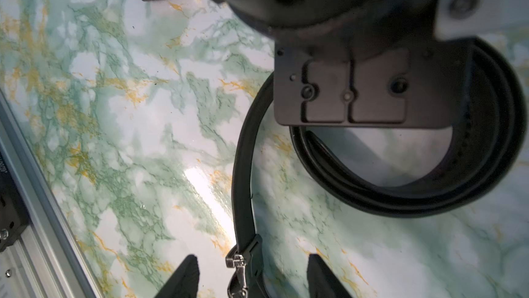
### Is the loosely wound black belt near (402, 198) lost if only the right half of the frame is kept?
no

### If a cloth were dragged sideways across the view toward the left, which would be the final one it met, the metal buckle near (240, 287) or the loosely wound black belt near (402, 198)?
the metal buckle

